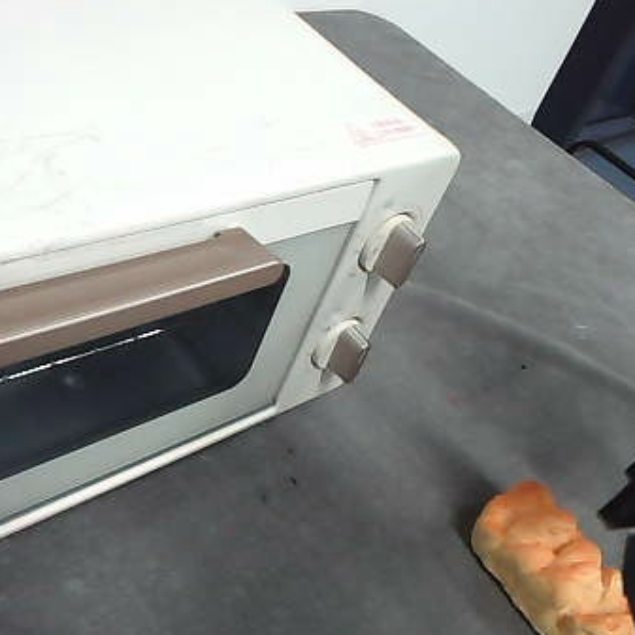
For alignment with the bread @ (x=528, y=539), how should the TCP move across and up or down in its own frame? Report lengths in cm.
12.3 centimetres to the right, then 19.8 centimetres down
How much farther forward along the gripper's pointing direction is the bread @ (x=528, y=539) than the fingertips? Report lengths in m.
approximately 0.316 metres
